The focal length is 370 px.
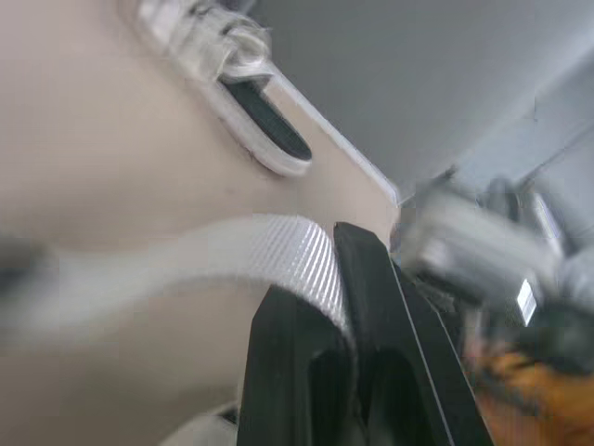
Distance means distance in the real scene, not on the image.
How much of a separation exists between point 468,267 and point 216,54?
32.9cm

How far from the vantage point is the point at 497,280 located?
11.7 cm

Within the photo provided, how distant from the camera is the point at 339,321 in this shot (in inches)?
2.41

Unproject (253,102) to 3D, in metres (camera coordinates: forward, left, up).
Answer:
(0.376, 0.045, 0.123)

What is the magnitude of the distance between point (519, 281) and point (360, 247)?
0.245 feet

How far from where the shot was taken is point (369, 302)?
62 mm

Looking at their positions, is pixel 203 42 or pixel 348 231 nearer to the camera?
pixel 348 231

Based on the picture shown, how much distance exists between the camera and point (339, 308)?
0.063 meters

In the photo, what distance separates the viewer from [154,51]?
1.194 feet

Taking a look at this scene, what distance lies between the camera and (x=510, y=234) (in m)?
0.117

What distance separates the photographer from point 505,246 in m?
0.116

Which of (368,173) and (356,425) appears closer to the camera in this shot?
(356,425)

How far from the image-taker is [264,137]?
0.350 meters

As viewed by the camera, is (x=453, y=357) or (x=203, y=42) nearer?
(x=453, y=357)

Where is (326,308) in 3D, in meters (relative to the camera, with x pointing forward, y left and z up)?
(0.062, -0.005, -0.015)

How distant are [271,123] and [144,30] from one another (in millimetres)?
151

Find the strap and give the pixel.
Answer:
(231, 255)

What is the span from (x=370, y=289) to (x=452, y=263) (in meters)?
0.066
